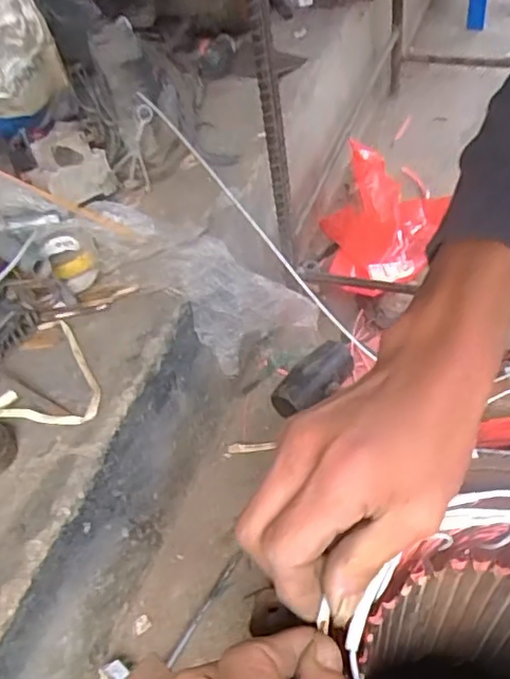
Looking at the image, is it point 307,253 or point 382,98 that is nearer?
point 307,253

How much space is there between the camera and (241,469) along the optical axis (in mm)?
714

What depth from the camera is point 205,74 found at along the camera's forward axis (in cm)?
98.1

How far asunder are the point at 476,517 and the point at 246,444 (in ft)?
1.438

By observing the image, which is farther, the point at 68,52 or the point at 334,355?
the point at 68,52

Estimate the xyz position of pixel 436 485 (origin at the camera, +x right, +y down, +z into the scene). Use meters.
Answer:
(0.078, 0.063, 0.249)

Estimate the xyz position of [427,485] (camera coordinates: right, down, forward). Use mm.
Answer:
(73, 62, 248)

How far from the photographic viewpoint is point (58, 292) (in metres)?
0.636

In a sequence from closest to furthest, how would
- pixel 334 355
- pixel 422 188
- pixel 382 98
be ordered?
pixel 334 355 < pixel 422 188 < pixel 382 98

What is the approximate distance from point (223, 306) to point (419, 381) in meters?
0.431

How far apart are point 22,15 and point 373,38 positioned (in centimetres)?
59.1

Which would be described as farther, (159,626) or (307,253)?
(307,253)

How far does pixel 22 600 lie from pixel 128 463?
154mm

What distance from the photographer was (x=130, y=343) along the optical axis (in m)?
0.610

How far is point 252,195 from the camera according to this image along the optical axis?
2.564 ft

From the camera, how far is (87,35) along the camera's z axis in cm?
81.3

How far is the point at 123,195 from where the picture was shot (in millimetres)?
785

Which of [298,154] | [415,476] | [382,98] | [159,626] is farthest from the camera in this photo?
[382,98]

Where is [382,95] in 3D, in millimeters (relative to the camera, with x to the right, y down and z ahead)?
(255, -450, 1306)

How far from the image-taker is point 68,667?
494 millimetres

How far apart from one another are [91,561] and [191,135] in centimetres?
57.1

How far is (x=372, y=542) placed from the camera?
0.254 meters

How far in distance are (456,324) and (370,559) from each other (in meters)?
0.115
